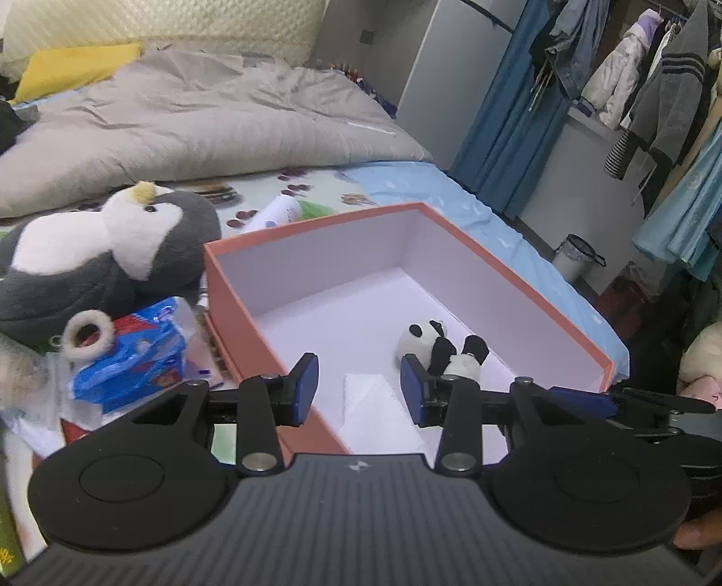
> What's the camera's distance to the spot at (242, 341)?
Around 25.7 centimetres
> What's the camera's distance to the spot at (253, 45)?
Around 141.7 centimetres
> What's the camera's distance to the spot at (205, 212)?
Around 35.7 centimetres
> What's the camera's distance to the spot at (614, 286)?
Around 130.8 centimetres
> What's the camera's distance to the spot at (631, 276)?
Around 124.1 centimetres
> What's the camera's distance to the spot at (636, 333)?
Around 119.5 centimetres
